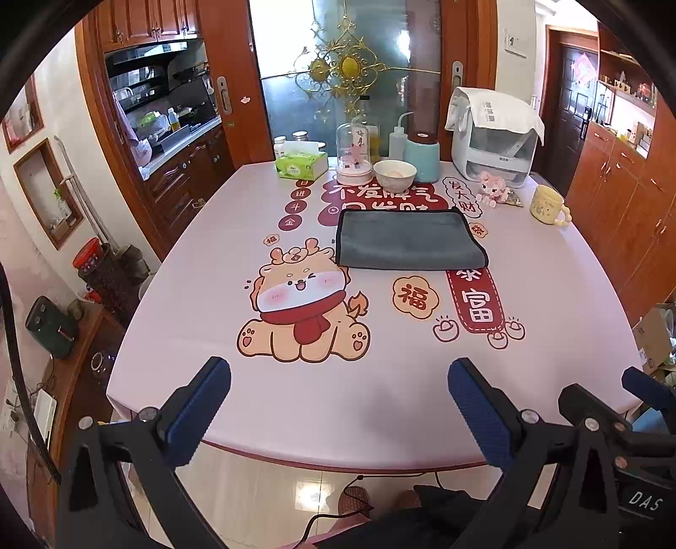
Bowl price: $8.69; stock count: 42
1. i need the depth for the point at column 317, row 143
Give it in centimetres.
67.3
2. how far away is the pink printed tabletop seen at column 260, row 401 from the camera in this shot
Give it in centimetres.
33.0
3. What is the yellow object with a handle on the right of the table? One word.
Mug
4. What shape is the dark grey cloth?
The dark grey cloth is roughly rectangular.
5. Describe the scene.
A table with a pink printed cover stands in a home, with a folded dark grey cloth lying on it. A tissue pack, a bowl, a mug and other small items sit toward the far side. Behind it are wooden cabinets, glass doors and a kitchen area, and dark gripper arms show at the bottom.
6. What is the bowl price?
The bowl price is $8.69.
